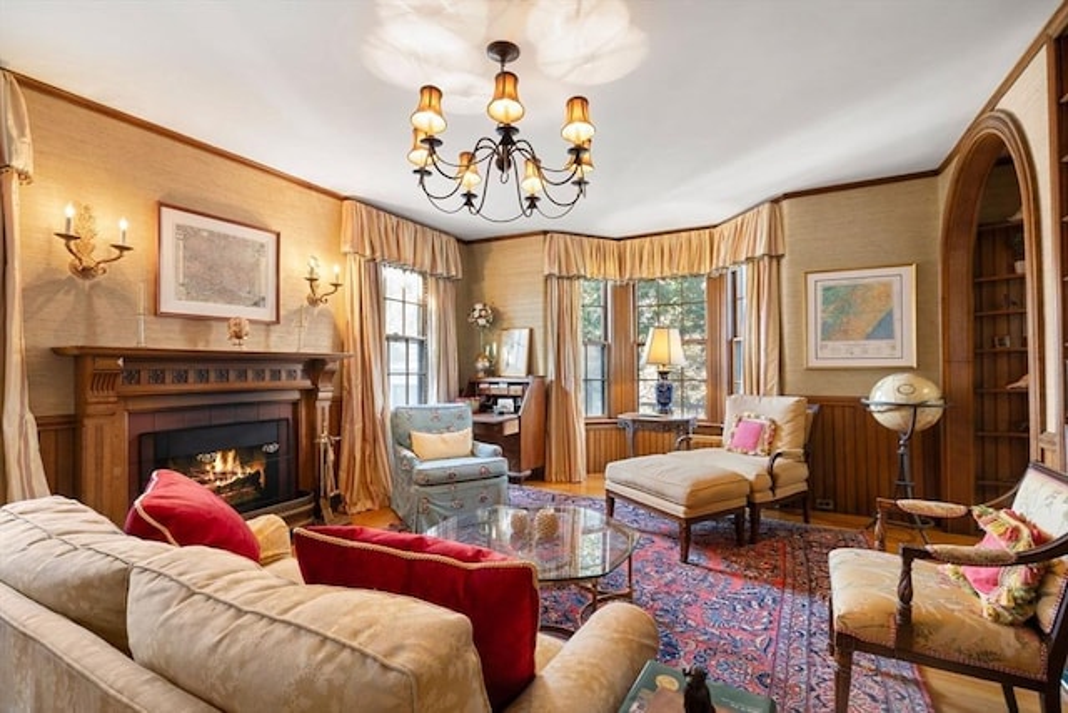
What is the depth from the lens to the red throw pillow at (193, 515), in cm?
138.7
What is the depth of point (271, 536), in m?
2.080
